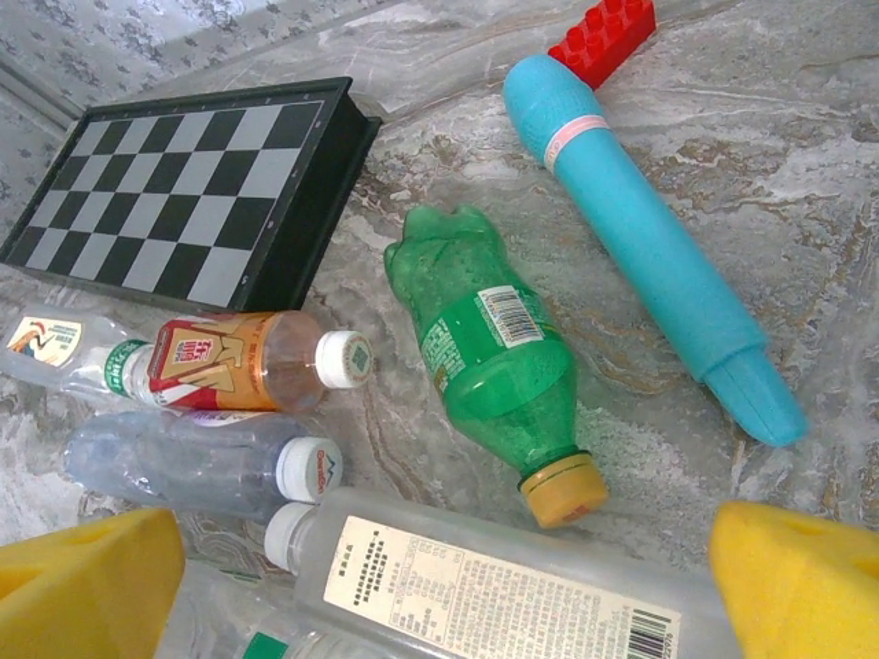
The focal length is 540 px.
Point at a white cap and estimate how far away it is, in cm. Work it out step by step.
Location: (344, 356)
Edges: (344, 331), (344, 387)
Span in the image = 387 - 331 = 56 px
Real span ≈ 2.9 cm
Distance from the camera = focal length × real span / span in the image = 540 × 2.9 / 56 = 28.0 cm
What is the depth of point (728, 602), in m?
0.09
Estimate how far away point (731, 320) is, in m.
0.21
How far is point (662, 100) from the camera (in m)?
0.30
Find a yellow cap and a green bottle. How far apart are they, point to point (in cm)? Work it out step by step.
Yellow cap: pixel (566, 490), depth ≈ 19.7 cm
Green bottle: pixel (501, 367), depth ≈ 21.2 cm
Offset in the image plane ≈ 5.0 cm
Depth offset = 21.2 - 19.7 = 1.5 cm
Total distance = √(offset in the image plane² + depth offset²) = √(5.0² + 1.5²) = 5.2 cm
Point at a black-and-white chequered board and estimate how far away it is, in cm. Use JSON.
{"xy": [166, 198], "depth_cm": 40.9}
